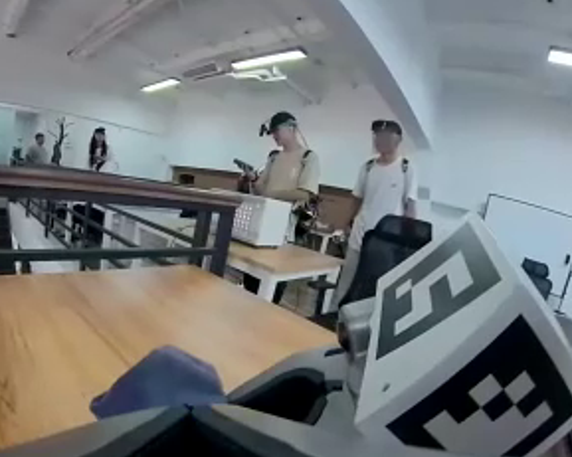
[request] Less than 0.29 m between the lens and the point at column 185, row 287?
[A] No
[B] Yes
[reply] A
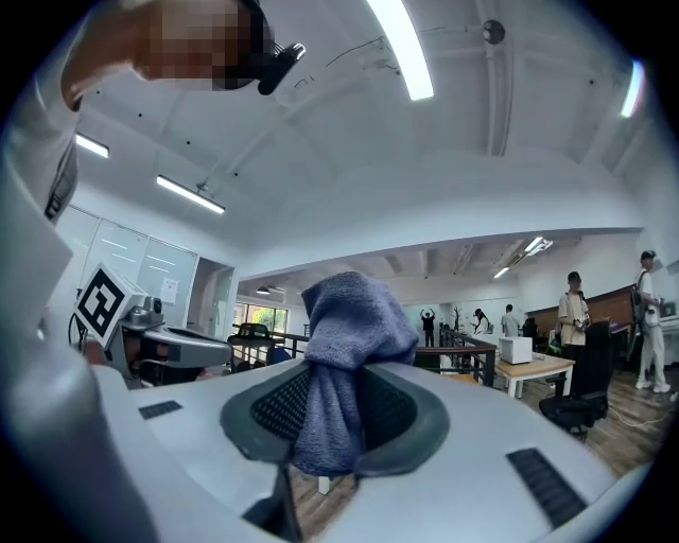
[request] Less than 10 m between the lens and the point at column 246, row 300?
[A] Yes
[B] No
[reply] A
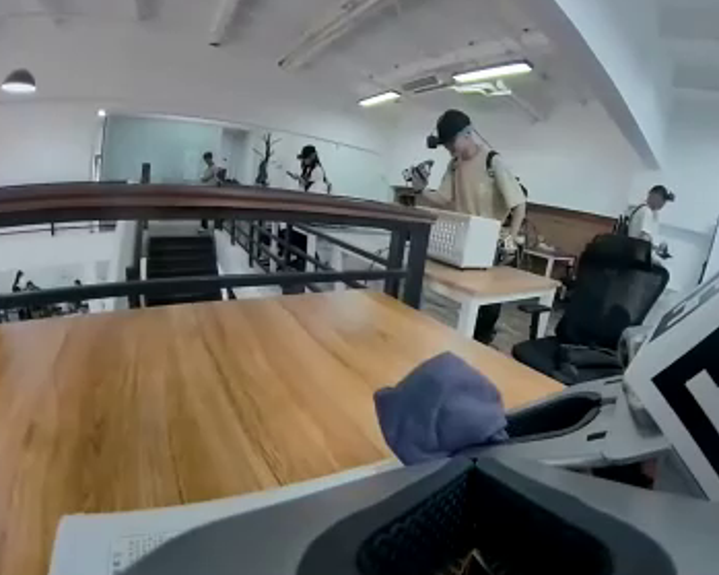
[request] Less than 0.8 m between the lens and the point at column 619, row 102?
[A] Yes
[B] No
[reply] B
